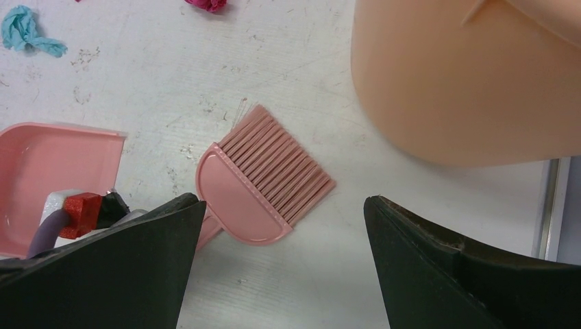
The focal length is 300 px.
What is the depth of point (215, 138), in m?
0.323
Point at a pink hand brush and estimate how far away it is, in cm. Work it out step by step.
Location: (263, 183)
Edges: (206, 152), (284, 234)
Size in pixels = sqrt((284 - 206)^2 + (234 - 152)^2) = 113 px
Physical size ≈ 12.1 cm
Depth = focal length * physical size / size in pixels = 300 * 12.1 / 113 = 32.1 cm
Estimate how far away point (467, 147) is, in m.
0.196
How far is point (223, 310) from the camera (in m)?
0.297
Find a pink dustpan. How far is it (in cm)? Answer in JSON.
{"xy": [57, 157], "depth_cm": 33.4}
